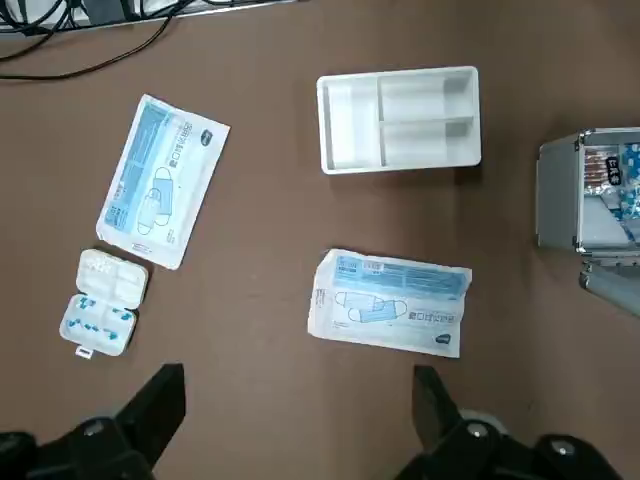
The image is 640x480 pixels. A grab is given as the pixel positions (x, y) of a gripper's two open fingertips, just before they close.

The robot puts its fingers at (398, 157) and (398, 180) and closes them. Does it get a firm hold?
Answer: Yes

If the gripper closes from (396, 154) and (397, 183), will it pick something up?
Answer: Yes

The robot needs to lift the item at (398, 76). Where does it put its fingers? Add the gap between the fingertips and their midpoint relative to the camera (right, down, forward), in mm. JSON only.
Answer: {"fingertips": [[393, 69], [394, 91]], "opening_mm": 34, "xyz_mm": [111, -252, 591]}

